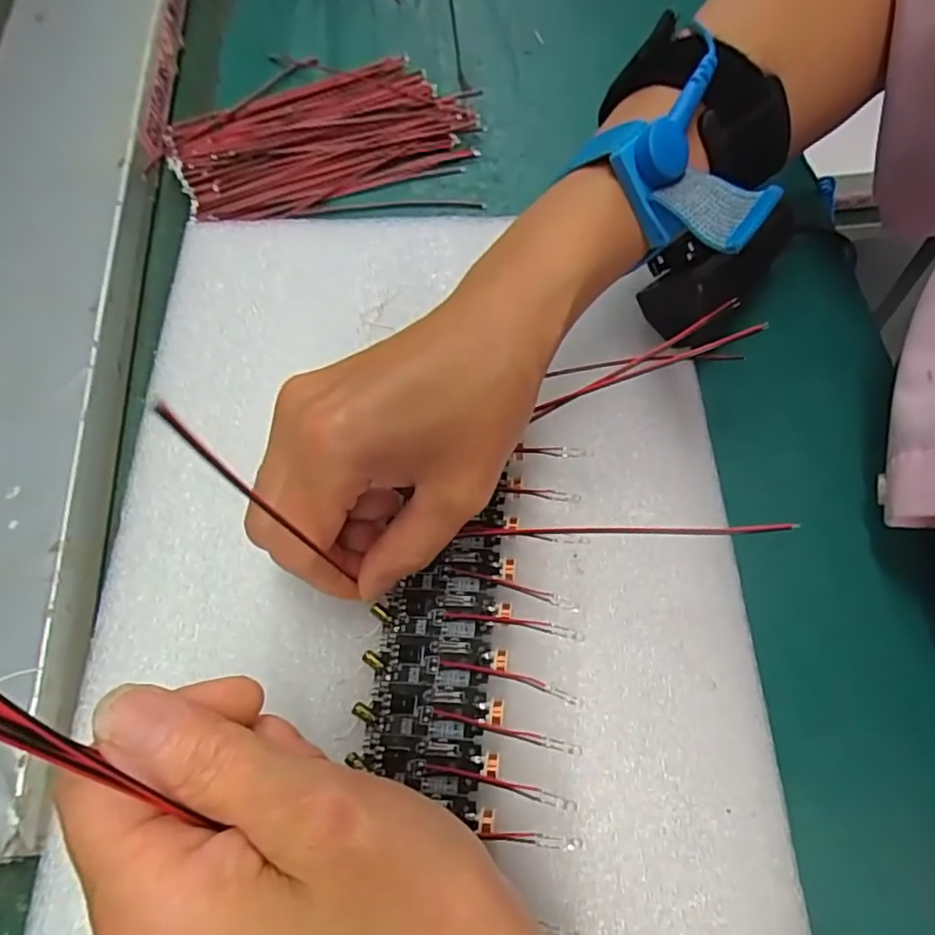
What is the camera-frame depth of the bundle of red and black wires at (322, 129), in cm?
31.8
